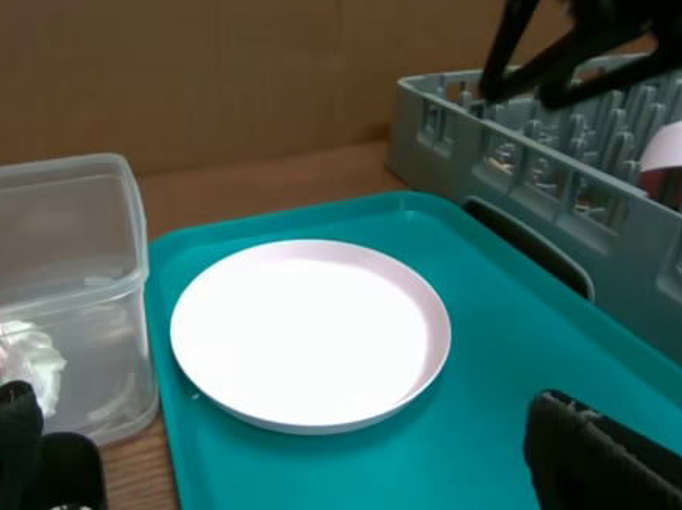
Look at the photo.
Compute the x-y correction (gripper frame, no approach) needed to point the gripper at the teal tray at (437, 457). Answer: Move the gripper 8.3 centimeters to the right and 16.0 centimeters down.
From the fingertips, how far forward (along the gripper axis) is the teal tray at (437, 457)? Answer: Close to 12.2 centimeters.
